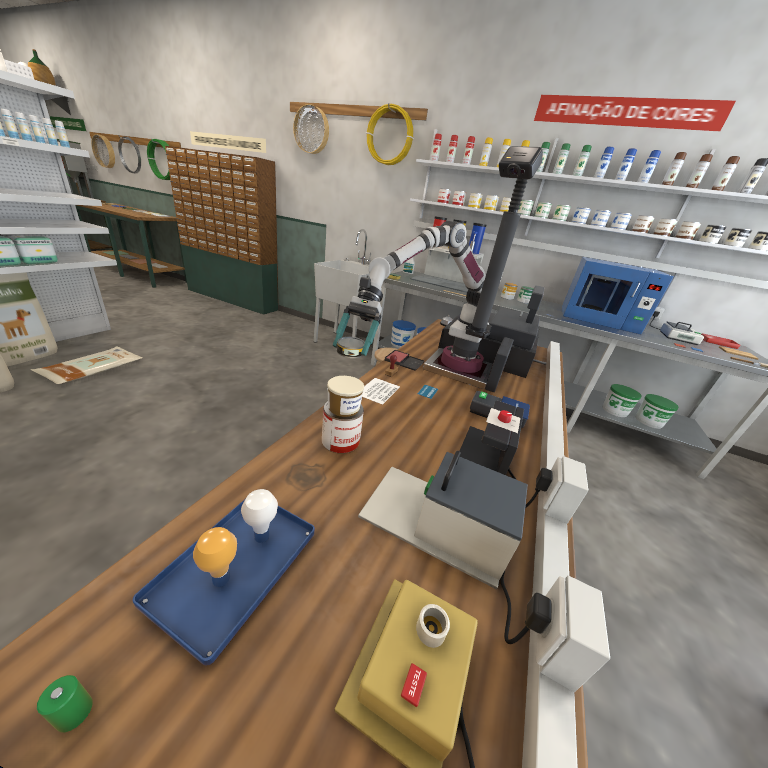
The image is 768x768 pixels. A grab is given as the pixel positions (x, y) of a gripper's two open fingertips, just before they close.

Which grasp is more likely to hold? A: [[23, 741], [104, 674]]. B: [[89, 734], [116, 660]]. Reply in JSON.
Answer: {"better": "A", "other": "misses"}

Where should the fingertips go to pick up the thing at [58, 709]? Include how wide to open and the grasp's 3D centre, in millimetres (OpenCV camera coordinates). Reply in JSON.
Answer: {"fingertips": [[34, 734], [94, 676]], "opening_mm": 55, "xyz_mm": [-363, 365, 366]}

